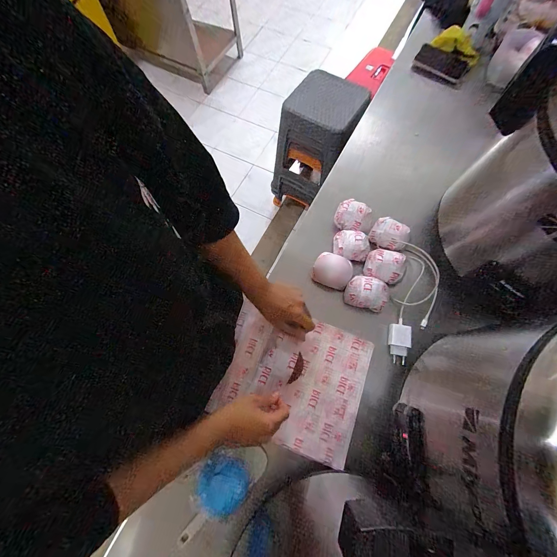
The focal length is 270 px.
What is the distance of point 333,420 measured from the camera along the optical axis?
54.0 cm

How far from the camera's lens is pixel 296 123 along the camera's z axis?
3.637 feet

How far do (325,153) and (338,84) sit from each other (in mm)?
284

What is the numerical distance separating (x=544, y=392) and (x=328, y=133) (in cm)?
105.9

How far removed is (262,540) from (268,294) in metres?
0.399

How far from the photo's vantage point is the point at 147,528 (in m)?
0.487

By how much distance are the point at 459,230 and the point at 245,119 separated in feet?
6.135

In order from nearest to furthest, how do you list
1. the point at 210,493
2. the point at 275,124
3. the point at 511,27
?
the point at 210,493 < the point at 511,27 < the point at 275,124

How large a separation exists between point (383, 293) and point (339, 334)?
12.6cm

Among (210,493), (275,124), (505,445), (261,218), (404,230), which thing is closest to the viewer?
(505,445)

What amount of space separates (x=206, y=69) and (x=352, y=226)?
1.948m

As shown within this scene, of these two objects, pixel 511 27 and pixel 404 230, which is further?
pixel 511 27

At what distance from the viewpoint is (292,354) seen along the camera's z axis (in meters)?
0.546

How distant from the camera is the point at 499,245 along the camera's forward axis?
500 mm

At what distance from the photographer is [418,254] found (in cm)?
63.4

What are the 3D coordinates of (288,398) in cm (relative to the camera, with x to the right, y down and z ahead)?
(1.9, 24.4, 55.6)

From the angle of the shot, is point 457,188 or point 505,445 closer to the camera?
point 505,445

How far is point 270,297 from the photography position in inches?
21.22

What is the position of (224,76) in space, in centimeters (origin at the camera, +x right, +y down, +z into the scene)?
(-44.0, -164.0, 222.1)

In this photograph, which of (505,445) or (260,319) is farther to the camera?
(260,319)

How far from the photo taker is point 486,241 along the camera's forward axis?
0.524 meters

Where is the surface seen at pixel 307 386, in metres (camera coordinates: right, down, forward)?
(0.059, 0.223, 0.563)

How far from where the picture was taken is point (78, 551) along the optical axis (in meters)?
0.291
